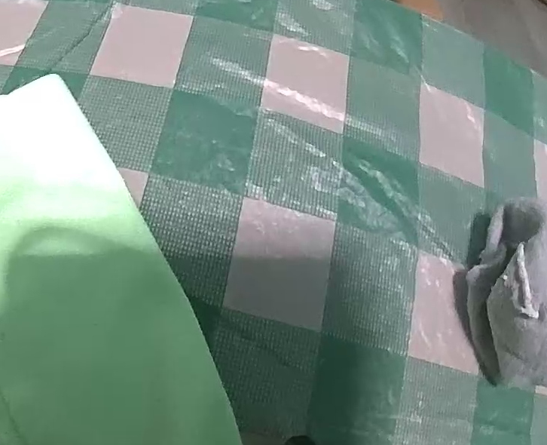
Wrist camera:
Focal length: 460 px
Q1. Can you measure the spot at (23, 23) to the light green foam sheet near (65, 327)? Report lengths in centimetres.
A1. 12

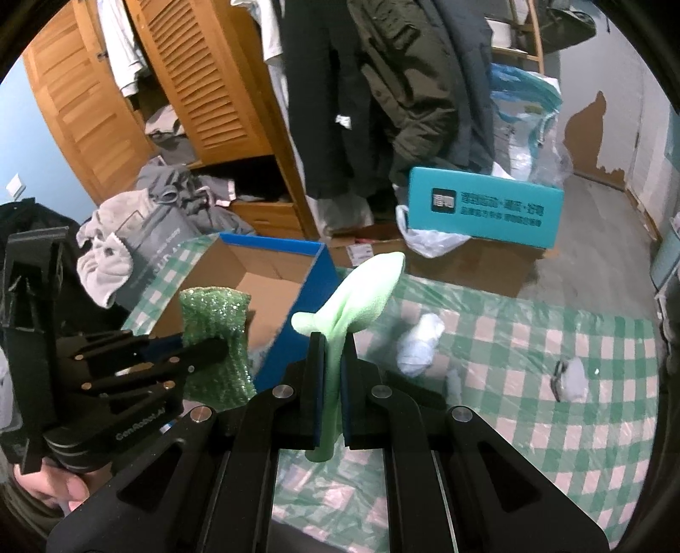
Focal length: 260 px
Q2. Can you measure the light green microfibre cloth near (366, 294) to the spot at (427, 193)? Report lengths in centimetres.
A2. 44

